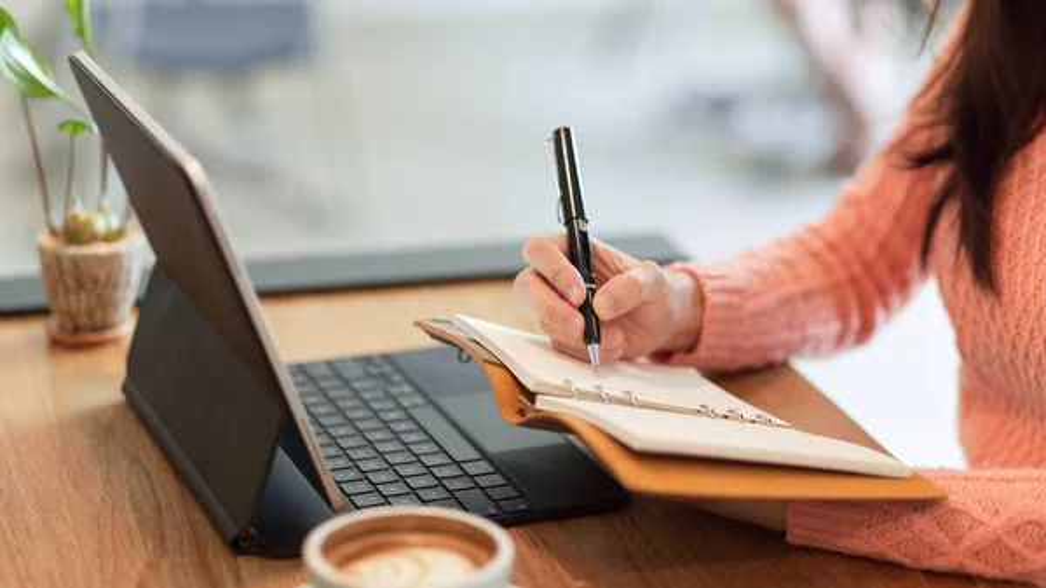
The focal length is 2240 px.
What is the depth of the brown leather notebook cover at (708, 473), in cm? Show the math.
Opposite edges: (414, 323), (945, 497)
True size: about 27.3 cm
Apparent size = sqrt((945 - 414)^2 + (497 - 323)^2) = 559 px
Distance from the camera = focal length * true size / apparent size = 2240 * 27.3 / 559 = 109.4 cm
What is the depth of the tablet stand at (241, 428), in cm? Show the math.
Opposite edges: (151, 276), (324, 521)
True size: about 15.5 cm
Apparent size = sqrt((324 - 151)^2 + (521 - 276)^2) = 300 px
Distance from the camera = focal length * true size / apparent size = 2240 * 15.5 / 300 = 115.7 cm
